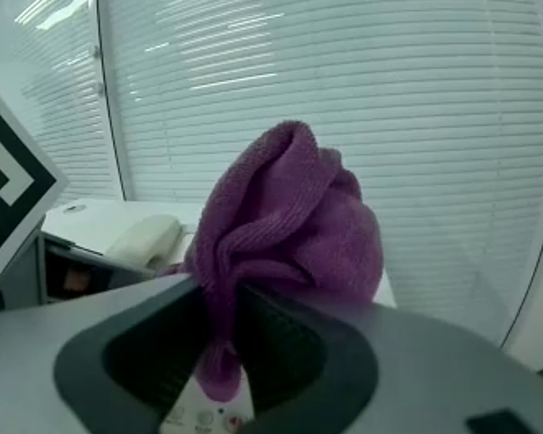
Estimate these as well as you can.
Input: distance camera the cloth seen at (281, 218)
I need it in inches.
Output: ~3.7 inches.
Input: For pixel (284, 156) and pixel (394, 192), which is farther from the camera?
Output: Pixel (394, 192).
Input: Pixel (342, 94) — depth, in inches?
Output: ~17.7 inches.
Input: Say the depth of pixel (360, 43). I need it in inches.
Output: ~15.7 inches.
Input: Could you estimate how far pixel (389, 7) is from the camera, in inches?
Output: ~14.0 inches.
Input: Pixel (217, 46) closer than 24 inches to the lens?
Output: Yep.
Input: Along the viewing direction, how far away is pixel (297, 54), in inches?
Output: ~16.8 inches.
